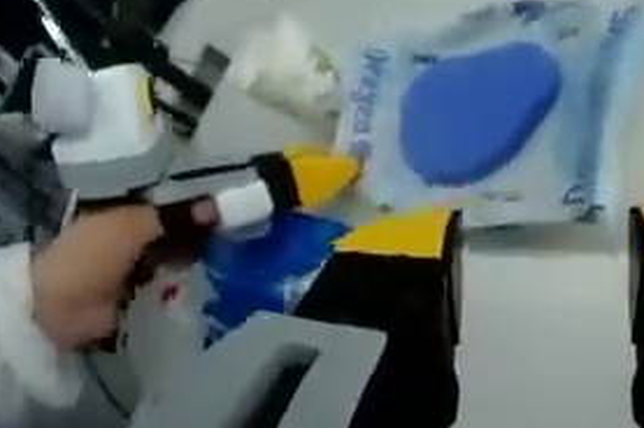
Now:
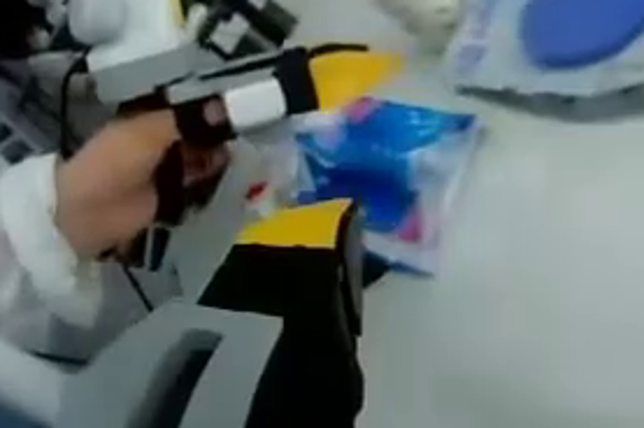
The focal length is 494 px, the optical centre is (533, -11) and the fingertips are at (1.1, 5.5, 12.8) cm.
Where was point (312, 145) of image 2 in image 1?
[211, 260]
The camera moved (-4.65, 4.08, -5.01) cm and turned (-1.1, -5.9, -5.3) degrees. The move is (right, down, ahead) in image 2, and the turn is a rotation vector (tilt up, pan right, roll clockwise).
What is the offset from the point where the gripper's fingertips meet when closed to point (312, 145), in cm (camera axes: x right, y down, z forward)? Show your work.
In image 1: (211, 260)
Lens distortion: too large to triangulate
Depth by eye ~ 31.0 cm
Right of the camera ~ -15.5 cm
Down from the camera ~ 11.0 cm
From the fingertips = (right, down, depth) - fingertips = (-15.5, 11.0, 31.0) - (1.1, 5.5, 12.8) = (-16.6, 5.5, 18.2) cm
Would the fingertips close on that exact spot? no
